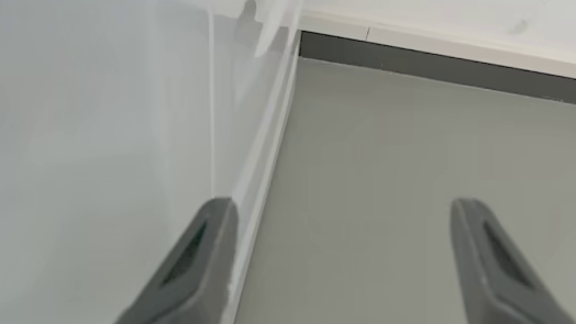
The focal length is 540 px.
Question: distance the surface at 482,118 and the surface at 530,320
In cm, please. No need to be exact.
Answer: 75cm

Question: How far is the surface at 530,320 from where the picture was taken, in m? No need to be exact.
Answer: 0.08m

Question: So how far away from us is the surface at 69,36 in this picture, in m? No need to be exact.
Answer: 0.16m

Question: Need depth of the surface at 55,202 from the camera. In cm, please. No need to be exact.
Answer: 22cm

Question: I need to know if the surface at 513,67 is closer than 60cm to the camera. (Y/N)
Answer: N

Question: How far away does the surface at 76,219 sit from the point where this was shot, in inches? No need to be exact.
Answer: 9in

